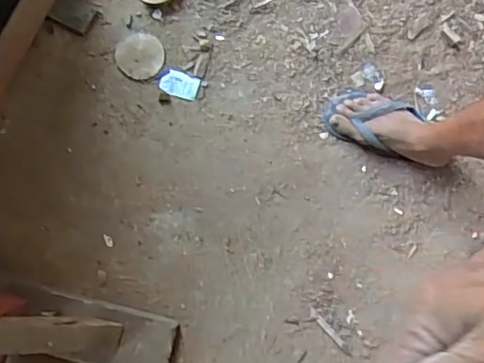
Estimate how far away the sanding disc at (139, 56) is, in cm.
112.9
